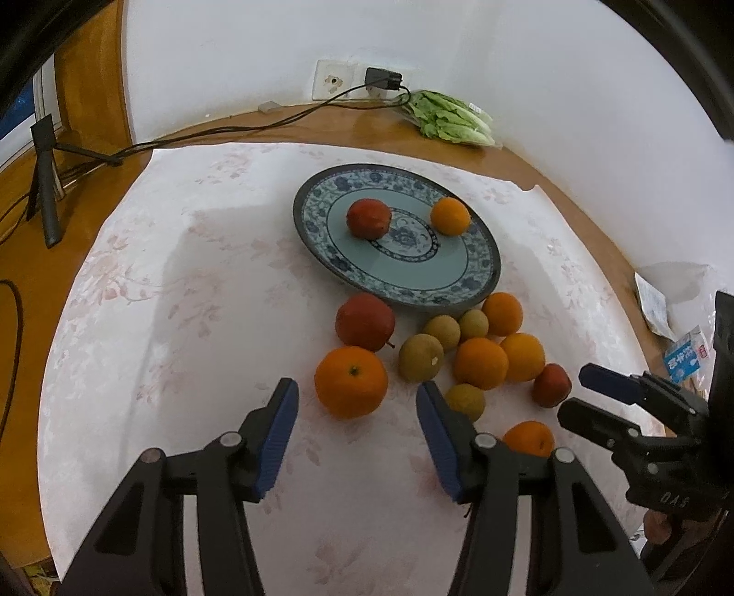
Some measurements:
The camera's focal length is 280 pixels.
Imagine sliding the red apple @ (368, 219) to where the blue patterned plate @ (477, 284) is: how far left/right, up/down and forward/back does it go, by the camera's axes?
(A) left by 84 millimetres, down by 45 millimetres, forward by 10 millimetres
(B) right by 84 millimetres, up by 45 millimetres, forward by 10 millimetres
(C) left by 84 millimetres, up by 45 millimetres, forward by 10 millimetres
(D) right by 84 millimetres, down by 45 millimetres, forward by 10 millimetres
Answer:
D
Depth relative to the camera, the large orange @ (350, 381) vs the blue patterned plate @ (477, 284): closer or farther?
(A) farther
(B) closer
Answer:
B
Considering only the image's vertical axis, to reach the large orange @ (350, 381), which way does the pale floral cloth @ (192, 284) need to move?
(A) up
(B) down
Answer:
B
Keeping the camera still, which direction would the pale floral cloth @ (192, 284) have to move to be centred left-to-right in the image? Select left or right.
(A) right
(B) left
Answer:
A
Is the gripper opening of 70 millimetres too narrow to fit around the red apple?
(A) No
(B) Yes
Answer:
A
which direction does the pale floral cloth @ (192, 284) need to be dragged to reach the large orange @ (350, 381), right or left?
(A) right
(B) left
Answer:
A
